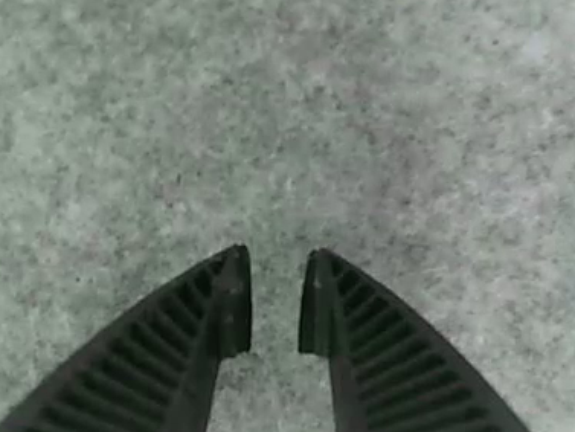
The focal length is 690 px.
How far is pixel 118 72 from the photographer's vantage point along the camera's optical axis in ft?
0.42

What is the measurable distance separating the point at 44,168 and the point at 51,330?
3.1 centimetres

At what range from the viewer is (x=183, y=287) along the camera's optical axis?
0.374ft

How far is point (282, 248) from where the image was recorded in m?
0.13

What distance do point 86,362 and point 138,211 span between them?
0.136 feet

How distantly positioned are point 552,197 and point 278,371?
63 millimetres

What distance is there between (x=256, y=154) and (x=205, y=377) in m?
0.04

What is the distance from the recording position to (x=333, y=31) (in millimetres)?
128

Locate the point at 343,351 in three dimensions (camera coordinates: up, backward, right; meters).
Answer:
(-0.020, -0.104, 0.008)

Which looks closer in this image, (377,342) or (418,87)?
(377,342)

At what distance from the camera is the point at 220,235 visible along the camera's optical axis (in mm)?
134

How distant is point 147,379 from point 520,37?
0.09 meters

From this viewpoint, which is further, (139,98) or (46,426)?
(139,98)

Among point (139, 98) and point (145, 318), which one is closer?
point (145, 318)

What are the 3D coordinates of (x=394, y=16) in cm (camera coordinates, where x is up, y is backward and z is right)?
(3.8, -12.8, 2.0)

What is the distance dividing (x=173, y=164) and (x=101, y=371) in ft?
0.15

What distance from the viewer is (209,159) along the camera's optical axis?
132mm

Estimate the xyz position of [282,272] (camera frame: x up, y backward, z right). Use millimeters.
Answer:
(-11, -135, -1)

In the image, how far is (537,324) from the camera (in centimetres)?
13.7

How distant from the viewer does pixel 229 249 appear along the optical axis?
126 millimetres

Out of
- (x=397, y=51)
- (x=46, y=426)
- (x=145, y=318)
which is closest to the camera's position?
(x=46, y=426)

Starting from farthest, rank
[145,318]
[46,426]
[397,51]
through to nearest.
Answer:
1. [397,51]
2. [145,318]
3. [46,426]

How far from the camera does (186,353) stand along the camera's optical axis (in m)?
0.10
